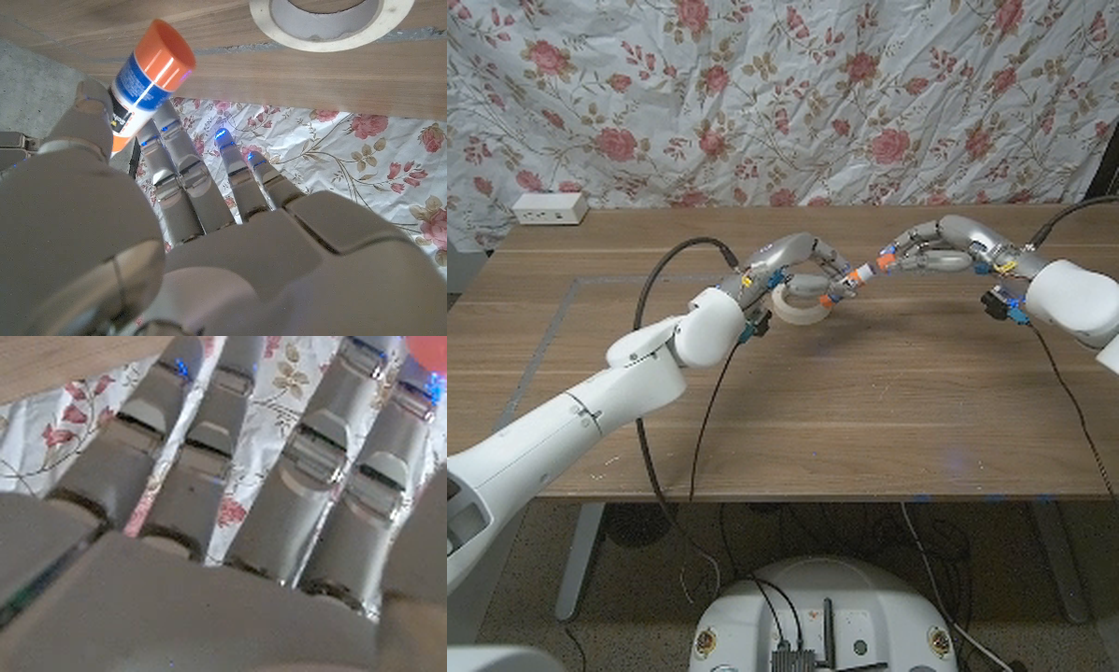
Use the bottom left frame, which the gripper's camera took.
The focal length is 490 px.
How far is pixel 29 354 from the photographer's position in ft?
1.443

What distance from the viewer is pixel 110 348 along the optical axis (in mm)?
498

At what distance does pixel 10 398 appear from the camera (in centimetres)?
51.0

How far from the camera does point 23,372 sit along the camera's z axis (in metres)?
0.464
